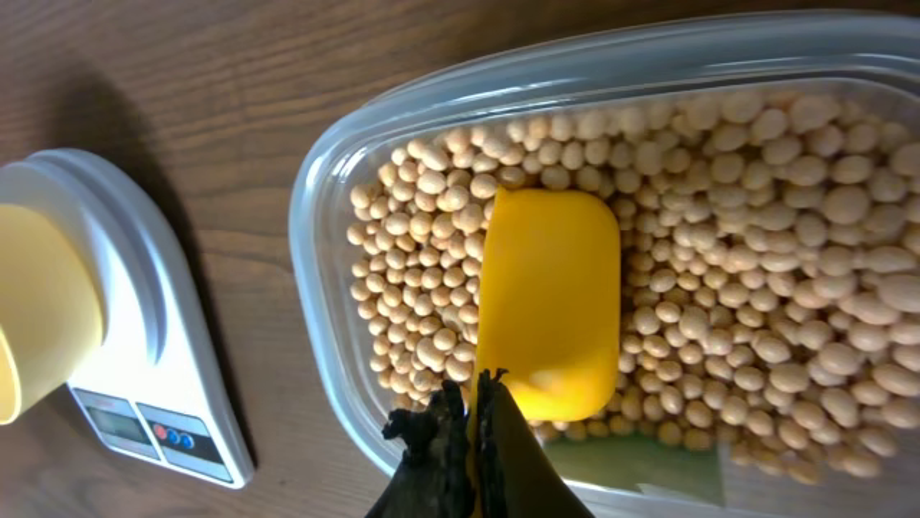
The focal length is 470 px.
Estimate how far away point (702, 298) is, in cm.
11.7
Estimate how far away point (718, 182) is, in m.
0.105
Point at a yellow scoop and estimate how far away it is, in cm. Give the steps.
Pixel: (551, 265)
Endpoints: (544, 420), (554, 191)
Span in pixels = sqrt((554 - 544)^2 + (420 - 191)^2) = 229 px
True span: about 5.6 cm
Depth = focal length * true span / span in pixels = 470 * 5.6 / 229 = 11.5 cm
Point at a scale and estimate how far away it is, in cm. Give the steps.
Pixel: (148, 393)
Endpoints: (63, 150), (182, 472)
Span in pixels = sqrt((182 - 63)^2 + (472 - 150)^2) = 343 px
True span: about 21.9 cm
Depth = focal length * true span / span in pixels = 470 * 21.9 / 343 = 30.0 cm
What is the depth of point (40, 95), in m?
0.280
